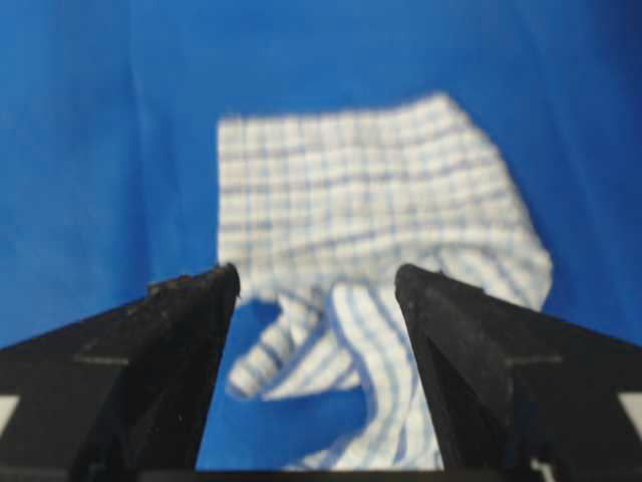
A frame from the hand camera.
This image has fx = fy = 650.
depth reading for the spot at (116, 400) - 8.3 cm.
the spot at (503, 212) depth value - 37.5 cm.
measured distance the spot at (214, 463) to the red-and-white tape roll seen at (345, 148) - Not in this picture.
